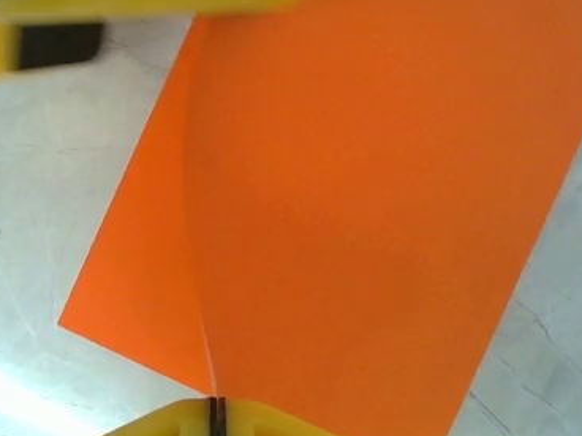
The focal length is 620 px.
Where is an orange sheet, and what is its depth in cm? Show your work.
Location: (351, 160)
Endpoints: (268, 17), (571, 156)
Apparent size = sqrt((571 - 268)^2 + (156 - 17)^2) = 333 px
Real size: about 8.1 cm
Distance from the camera = focal length * real size / apparent size = 620 * 8.1 / 333 = 15.1 cm
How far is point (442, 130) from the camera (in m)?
0.151
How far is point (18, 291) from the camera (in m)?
0.159
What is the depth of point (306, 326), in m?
0.152
